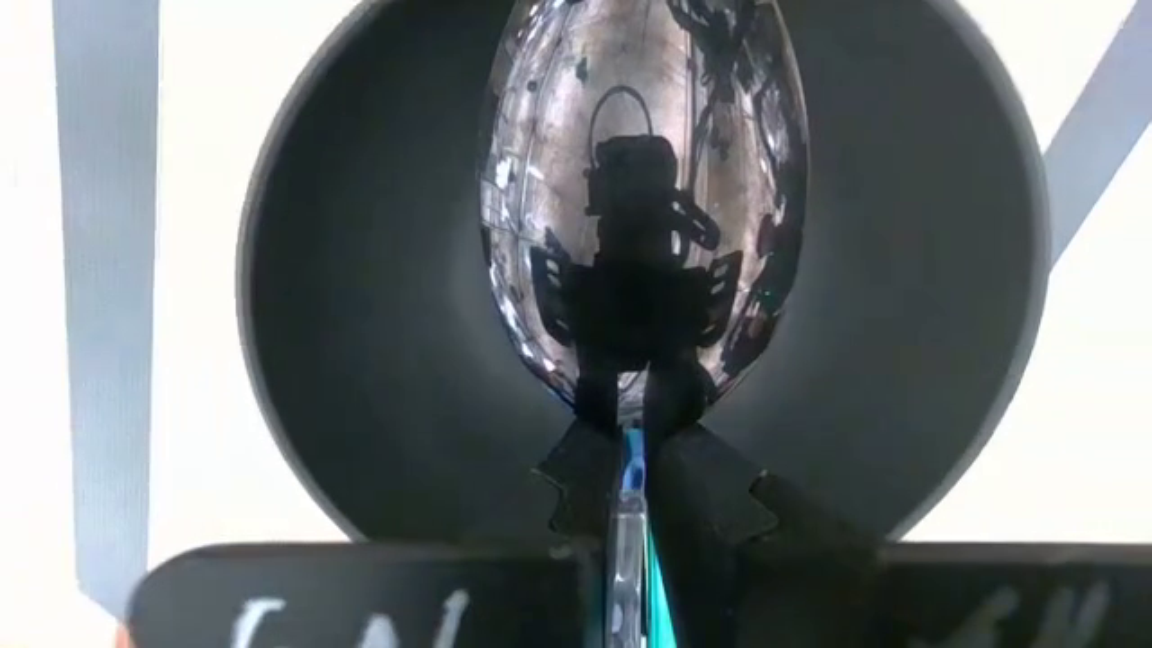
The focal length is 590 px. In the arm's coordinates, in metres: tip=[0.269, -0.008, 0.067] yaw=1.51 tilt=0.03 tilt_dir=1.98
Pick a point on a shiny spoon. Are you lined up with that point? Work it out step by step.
Shiny spoon: at (639, 164)
Going straight down, the gripper lands at: (606, 304)
Error right in the image ≈ -0.003 m
Error up in the image ≈ 0.050 m
Image right, in the arm's axes = (cos(yaw), sin(yaw)) = (cos(1.51), sin(1.51)) = (0.061, 0.998)
Image up, in the arm's axes = (-sin(yaw), cos(yaw)) = (-0.998, 0.061)
Move = error right × image right + error up × image up = -0.003 × (0.061, 0.998) + 0.050 × (-0.998, 0.061) = (-0.050, 0.000) m
New position = tip + move = (0.269, -0.008) + (-0.050, 0.000) = (0.219, -0.008) m
Distance to move = √((-0.050)² + 0.000²) = 0.050 m
Lined up (within 0.02 m)? 0.050 ≥ 0.02, so no
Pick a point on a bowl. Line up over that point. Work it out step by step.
Bowl: at (344, 270)
Going straight down, the gripper lands at: (606, 304)
Error right in the image ≈ -0.060 m
Error up in the image ≈ 0.026 m
Image right, in the arm's axes = (cos(yaw), sin(yaw)) = (cos(1.51), sin(1.51)) = (0.061, 0.998)
Image up, in the arm's axes = (-sin(yaw), cos(yaw)) = (-0.998, 0.061)
Move = error right × image right + error up × image up = -0.060 × (0.061, 0.998) + 0.026 × (-0.998, 0.061) = (-0.030, -0.058) m
New position = tip + move = (0.269, -0.008) + (-0.030, -0.058) = (0.239, -0.066) m
Distance to move = √((-0.030)² + (-0.058)²) = 0.065 m
Lined up before the move (within 0.02 m)? 0.065 ≥ 0.02, so no
